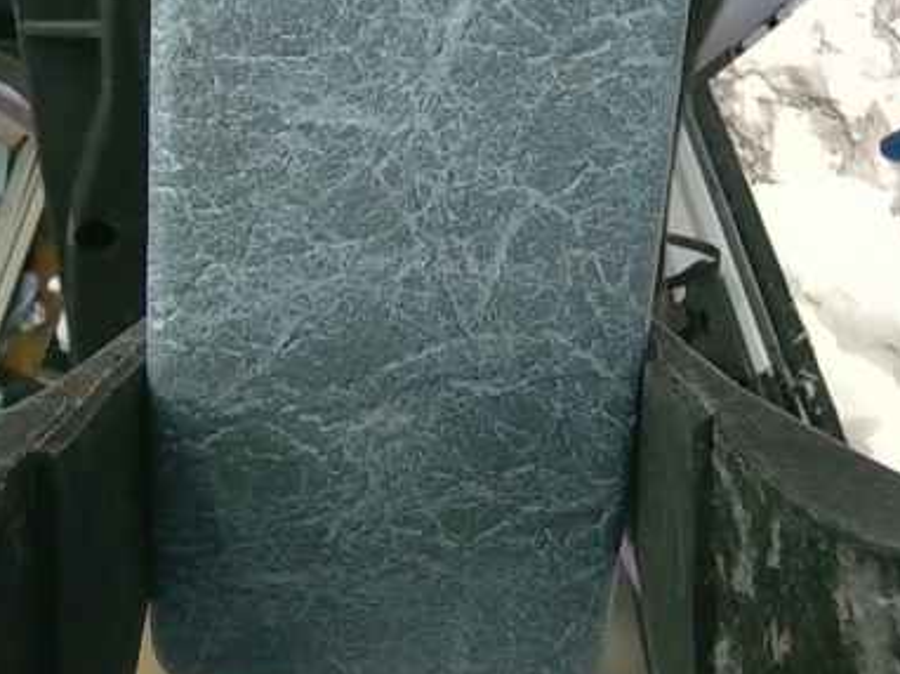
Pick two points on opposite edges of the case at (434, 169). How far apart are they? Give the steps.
Real size ≈ 6.1 cm
Endpoints: (150, 163), (666, 174)
Apparent size = √((666 − 150)² + (174 − 163)²) = 516 px
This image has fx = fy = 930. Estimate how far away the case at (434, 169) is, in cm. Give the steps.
Depth = focal length × real size / apparent size = 930 × 6.1 / 516 = 11.0 cm
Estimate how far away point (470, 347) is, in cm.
11.4
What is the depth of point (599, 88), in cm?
11.0
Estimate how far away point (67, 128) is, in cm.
17.5
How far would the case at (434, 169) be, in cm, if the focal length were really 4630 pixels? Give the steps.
Depth = focal length × real size / apparent size = 4630 × 6.1 / 516 = 54.7 cm
